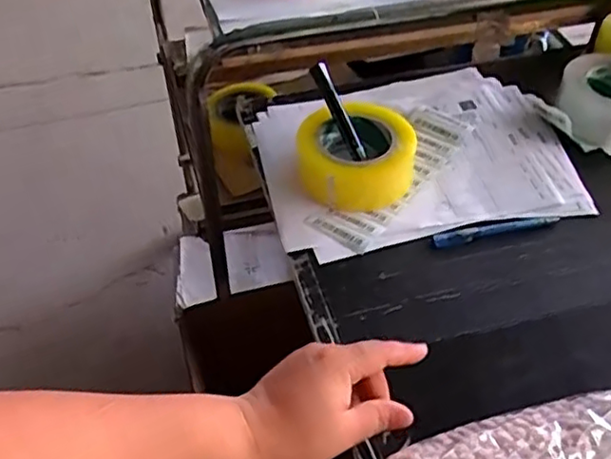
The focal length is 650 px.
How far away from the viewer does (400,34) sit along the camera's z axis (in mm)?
838

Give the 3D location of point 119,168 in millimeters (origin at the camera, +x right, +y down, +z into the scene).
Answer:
(-508, -166, 1801)

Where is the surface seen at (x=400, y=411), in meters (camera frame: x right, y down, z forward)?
(0.067, 0.128, 0.456)

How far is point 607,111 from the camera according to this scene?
28.37 inches

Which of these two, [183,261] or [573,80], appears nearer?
[573,80]

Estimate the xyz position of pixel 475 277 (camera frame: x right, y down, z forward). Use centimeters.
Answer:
(15.7, 4.5, 59.7)

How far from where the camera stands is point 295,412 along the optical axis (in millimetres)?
423

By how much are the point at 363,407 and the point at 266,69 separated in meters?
0.525

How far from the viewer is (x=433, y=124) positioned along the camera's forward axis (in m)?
0.752

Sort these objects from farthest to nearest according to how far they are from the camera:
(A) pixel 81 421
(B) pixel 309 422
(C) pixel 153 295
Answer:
(C) pixel 153 295 → (B) pixel 309 422 → (A) pixel 81 421

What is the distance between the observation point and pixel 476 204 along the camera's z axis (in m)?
0.660

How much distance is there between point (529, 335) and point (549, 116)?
11.16 inches

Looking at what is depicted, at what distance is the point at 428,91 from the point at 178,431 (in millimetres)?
557

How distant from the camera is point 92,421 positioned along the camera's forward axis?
0.383 m

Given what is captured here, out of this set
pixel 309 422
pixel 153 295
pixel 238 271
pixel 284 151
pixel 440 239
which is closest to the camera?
pixel 309 422

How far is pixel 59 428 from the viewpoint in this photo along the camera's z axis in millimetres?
373

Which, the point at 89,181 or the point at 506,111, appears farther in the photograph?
the point at 89,181

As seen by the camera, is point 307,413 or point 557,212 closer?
point 307,413

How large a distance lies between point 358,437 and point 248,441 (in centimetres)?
7.9

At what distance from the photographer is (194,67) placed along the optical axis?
788 mm

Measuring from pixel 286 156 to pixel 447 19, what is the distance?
0.990ft

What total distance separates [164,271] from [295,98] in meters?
0.935

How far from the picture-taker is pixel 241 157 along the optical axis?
41.82 inches
